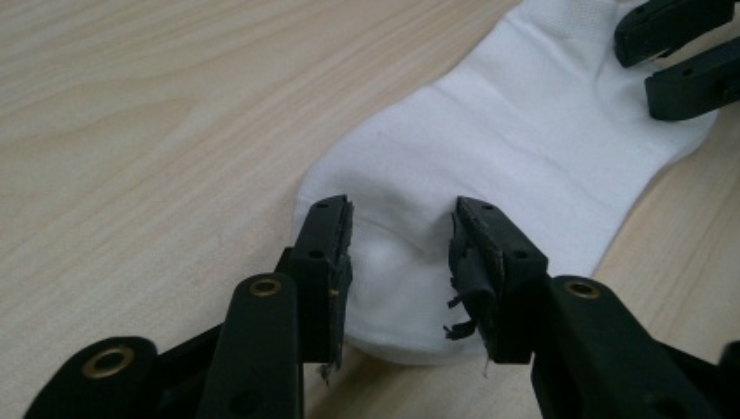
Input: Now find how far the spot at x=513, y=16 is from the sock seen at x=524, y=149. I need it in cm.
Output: 7.5 centimeters.
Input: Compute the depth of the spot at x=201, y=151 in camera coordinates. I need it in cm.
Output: 12.5 centimeters.
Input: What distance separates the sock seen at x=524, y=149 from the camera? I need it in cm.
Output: 13.3 centimeters.
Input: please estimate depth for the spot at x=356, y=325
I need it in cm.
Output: 9.1 centimeters.
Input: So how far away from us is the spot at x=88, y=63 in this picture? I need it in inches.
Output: 5.3 inches.
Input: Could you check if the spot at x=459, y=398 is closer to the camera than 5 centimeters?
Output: No.
